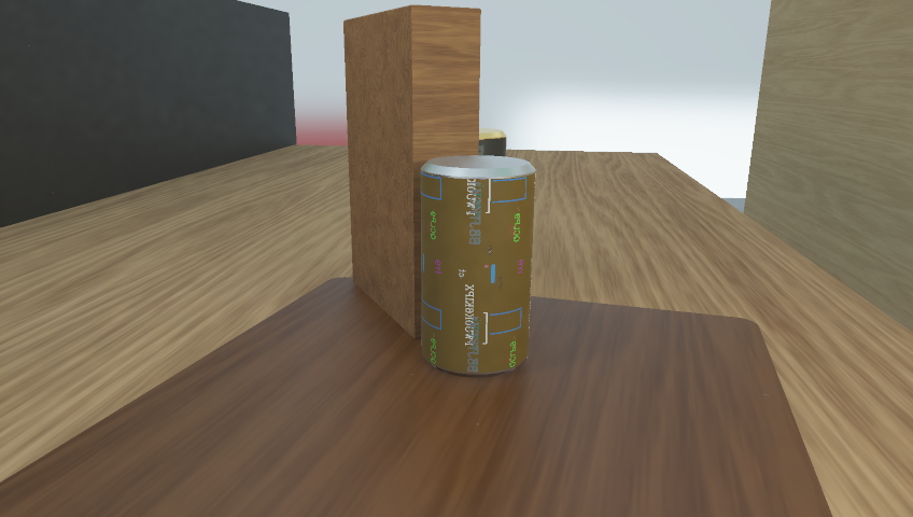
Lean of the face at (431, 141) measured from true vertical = 0 deg
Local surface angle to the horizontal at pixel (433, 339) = 90 deg
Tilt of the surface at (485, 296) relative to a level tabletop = 90 deg
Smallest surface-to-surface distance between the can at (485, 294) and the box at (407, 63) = 0.008 meters
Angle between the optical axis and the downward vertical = 74 deg
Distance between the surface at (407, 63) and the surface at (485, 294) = 0.147 meters
